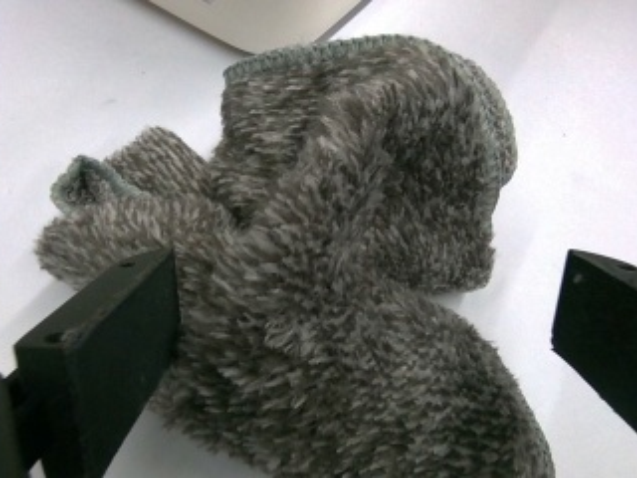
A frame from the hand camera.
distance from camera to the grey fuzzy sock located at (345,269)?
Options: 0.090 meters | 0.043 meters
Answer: 0.090 meters
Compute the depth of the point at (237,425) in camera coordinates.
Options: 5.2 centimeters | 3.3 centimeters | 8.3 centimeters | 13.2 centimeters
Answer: 8.3 centimeters
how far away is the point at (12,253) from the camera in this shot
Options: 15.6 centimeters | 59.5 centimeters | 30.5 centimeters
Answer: 15.6 centimeters
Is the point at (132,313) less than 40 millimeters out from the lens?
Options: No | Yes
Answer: No
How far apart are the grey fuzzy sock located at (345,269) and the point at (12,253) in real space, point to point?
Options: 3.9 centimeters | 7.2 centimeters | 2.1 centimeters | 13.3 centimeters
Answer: 13.3 centimeters
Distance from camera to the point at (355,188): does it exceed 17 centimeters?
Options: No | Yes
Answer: No
